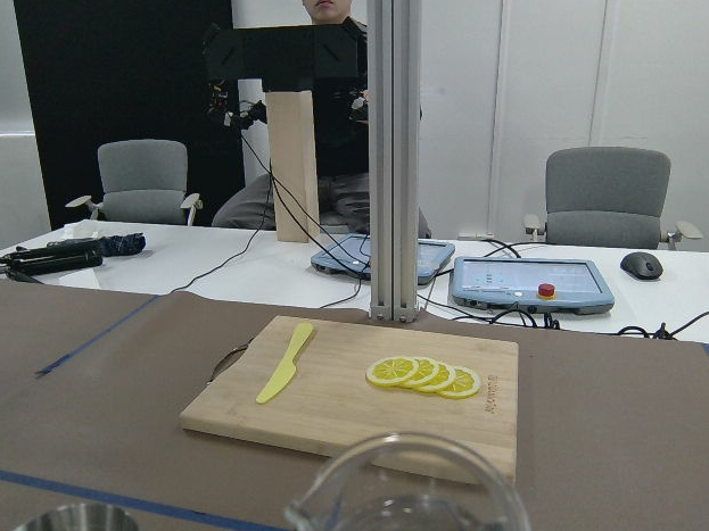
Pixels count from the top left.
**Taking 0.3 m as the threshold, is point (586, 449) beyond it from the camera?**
Yes

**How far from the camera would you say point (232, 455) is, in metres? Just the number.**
0.507

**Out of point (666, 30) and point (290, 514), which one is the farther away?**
point (666, 30)

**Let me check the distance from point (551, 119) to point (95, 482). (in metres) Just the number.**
2.382

